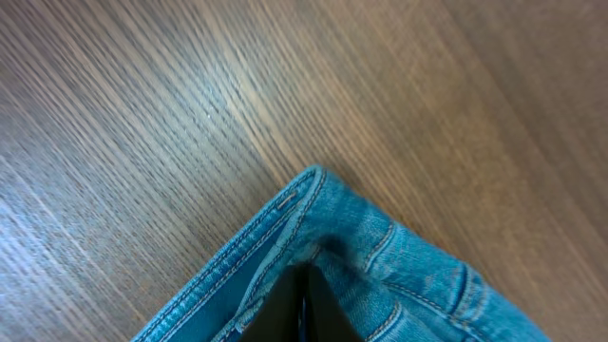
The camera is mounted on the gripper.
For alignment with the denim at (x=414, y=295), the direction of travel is right.
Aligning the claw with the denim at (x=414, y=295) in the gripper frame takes 47 mm to the right and 31 mm down.
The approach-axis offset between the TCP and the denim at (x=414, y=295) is 21 mm.
